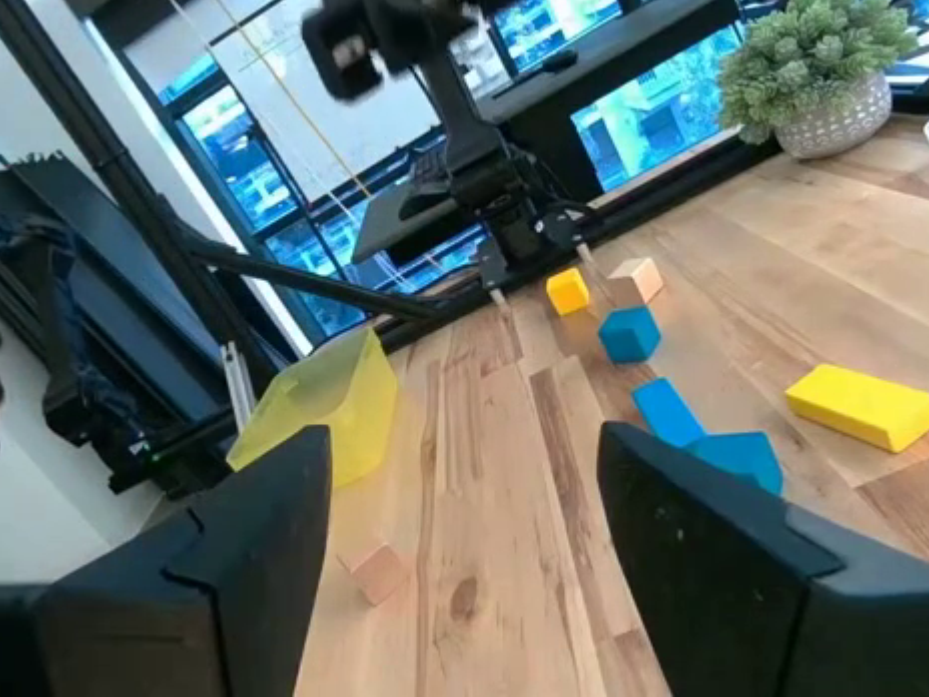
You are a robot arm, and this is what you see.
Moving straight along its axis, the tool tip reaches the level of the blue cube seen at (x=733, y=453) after 17.5cm.
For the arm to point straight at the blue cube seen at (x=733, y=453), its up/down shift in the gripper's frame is 10.4cm down.
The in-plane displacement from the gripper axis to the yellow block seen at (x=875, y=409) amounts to 20.7cm to the right and 8.1cm down.
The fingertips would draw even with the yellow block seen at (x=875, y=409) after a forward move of 17.6cm.
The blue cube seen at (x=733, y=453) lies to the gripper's right.
